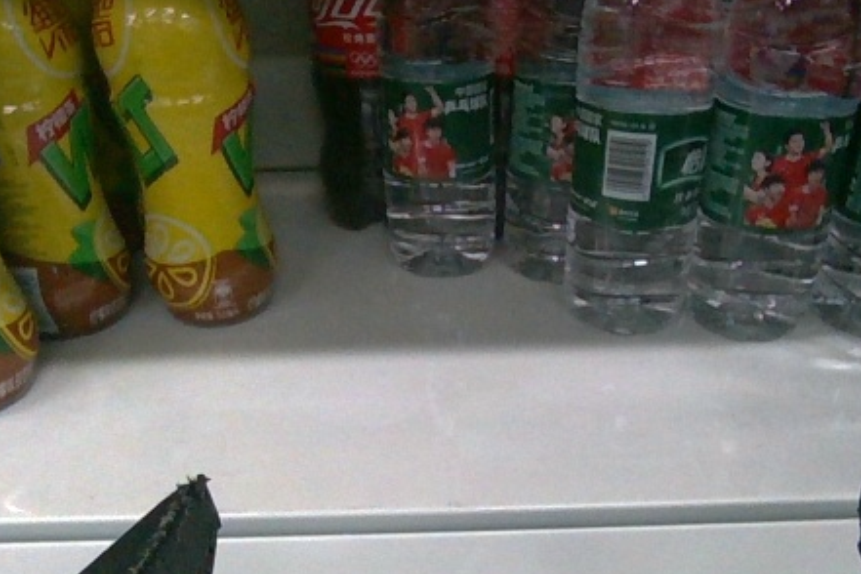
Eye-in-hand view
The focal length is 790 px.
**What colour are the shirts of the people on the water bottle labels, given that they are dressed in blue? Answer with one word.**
Red

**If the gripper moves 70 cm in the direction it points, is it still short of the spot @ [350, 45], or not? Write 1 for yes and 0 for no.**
0

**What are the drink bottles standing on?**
The drink bottles are standing on a white shelf.

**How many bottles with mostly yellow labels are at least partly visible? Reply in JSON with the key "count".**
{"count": 3}

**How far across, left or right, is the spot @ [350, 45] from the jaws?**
7.1 cm to the left

